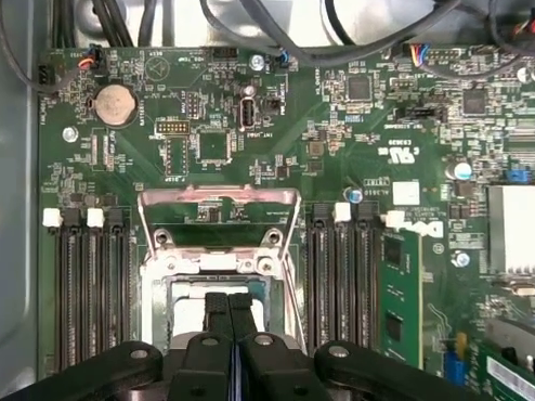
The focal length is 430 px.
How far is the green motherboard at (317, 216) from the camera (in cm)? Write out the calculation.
True size ≈ 22.3 cm
Endpoints: (43, 208), (489, 222)
Size in the image = √((489 − 43)² + (222 − 208)²) = 446 px
Distance from the camera = focal length × true size ÷ size in the image = 430 × 22.3 ÷ 446 = 21.5 cm
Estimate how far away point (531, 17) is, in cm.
21.0
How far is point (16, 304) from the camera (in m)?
0.198
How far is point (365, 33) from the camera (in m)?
0.231
